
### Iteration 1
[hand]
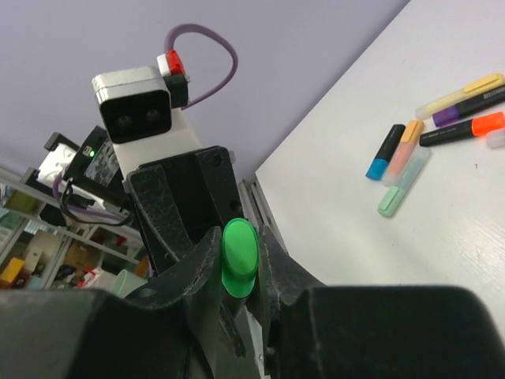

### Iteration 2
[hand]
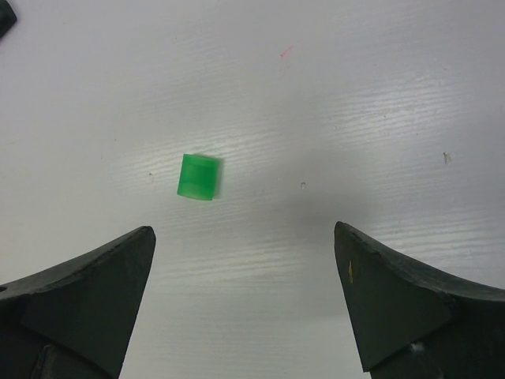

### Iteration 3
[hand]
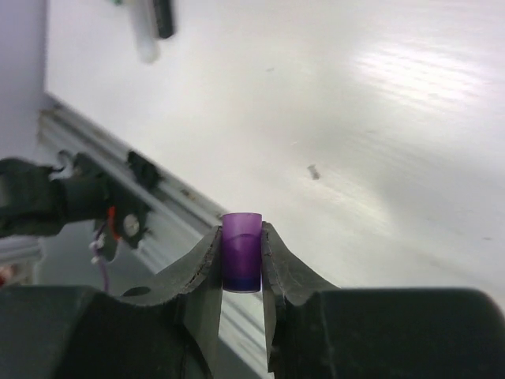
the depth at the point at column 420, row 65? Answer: Close to 18.5 centimeters.
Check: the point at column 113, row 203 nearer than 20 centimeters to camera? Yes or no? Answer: no
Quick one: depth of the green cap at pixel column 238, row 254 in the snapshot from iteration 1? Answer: It's 13.0 centimeters away.
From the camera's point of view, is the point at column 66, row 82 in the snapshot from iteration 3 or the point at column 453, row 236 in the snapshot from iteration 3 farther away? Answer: The point at column 66, row 82 in the snapshot from iteration 3, by depth.
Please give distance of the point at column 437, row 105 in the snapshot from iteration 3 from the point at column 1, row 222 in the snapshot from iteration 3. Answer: About 40.7 centimeters apart.
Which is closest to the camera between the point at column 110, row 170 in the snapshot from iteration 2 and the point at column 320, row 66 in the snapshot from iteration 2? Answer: The point at column 320, row 66 in the snapshot from iteration 2, it seems.
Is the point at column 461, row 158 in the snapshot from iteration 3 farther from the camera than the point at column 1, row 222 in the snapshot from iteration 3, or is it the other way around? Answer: My answer is the point at column 1, row 222 in the snapshot from iteration 3.
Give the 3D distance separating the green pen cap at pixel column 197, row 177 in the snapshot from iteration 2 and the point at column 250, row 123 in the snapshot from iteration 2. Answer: Roughly 5.3 centimeters in a straight line.
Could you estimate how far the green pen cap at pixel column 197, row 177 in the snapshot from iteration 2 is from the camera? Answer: It's roughly 22.3 centimeters from the lens.
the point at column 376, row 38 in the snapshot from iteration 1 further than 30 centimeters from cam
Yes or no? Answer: yes
